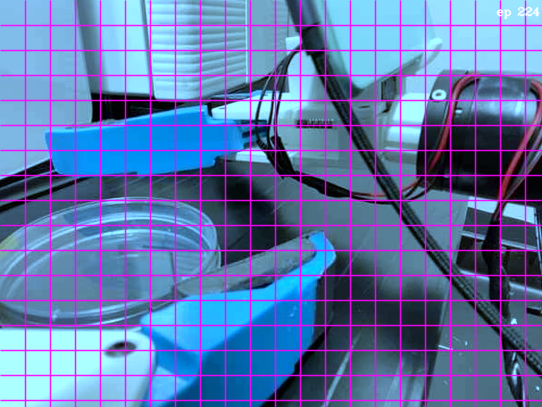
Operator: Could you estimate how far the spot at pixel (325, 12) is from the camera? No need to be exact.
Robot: 5 in
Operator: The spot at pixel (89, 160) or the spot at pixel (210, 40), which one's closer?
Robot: The spot at pixel (89, 160)
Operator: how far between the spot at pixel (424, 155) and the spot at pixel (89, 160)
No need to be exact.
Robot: 6 in
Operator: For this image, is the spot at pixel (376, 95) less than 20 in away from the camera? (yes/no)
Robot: Yes
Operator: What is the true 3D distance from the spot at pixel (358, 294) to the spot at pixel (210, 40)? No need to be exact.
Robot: 11 in
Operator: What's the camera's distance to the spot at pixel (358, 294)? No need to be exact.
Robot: 7 in
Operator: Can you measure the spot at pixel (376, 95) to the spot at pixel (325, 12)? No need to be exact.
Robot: 3 in
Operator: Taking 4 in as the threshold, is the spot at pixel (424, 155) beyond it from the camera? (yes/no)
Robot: Yes
